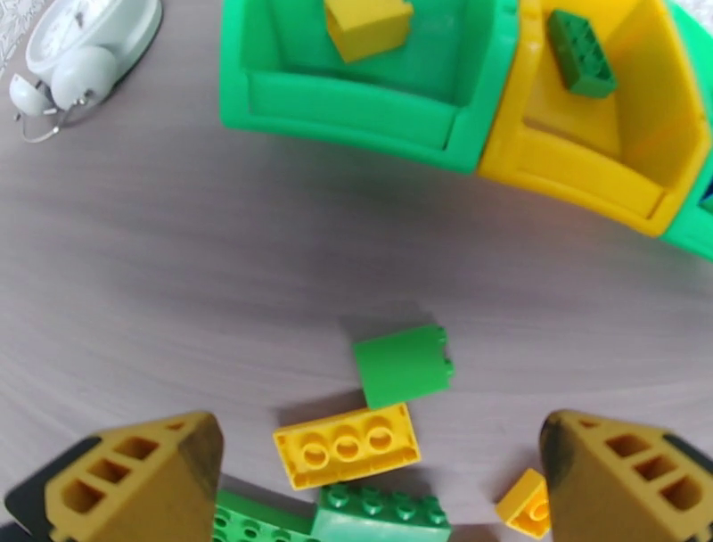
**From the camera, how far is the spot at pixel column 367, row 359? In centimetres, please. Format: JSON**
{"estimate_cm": 16.0}

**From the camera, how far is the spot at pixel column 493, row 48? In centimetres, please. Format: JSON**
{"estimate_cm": 12.0}

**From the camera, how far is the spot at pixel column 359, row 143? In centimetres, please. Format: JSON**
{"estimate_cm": 15.8}

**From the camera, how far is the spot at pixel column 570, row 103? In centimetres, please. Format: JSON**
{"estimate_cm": 19.9}

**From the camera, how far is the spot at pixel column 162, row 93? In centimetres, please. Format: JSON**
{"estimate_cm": 18.4}

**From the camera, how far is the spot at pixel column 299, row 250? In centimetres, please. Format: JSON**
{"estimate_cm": 17.8}

